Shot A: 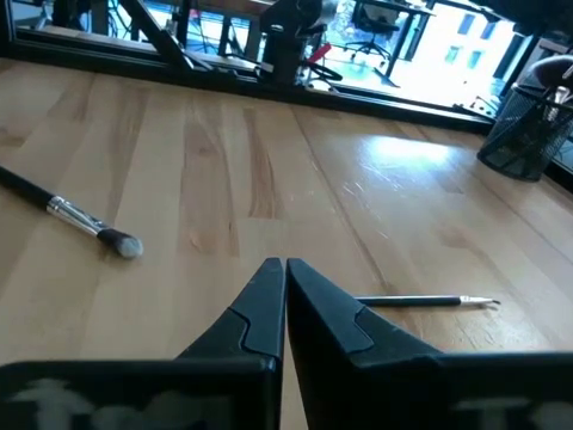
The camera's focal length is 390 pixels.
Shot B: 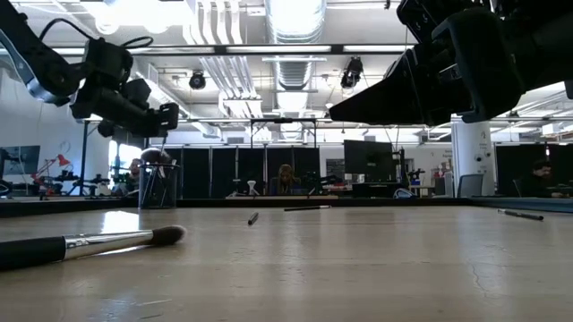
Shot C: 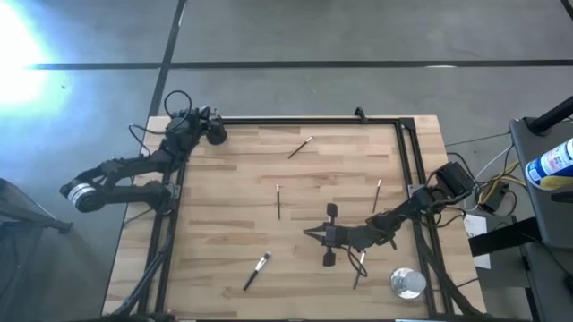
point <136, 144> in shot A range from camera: 0.35 m
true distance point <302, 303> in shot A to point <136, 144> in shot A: 0.32 m
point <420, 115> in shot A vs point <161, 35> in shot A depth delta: 0.14 m
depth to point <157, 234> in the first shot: 0.26 m
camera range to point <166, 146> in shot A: 0.36 m
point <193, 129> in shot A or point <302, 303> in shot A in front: Point <302, 303> in shot A
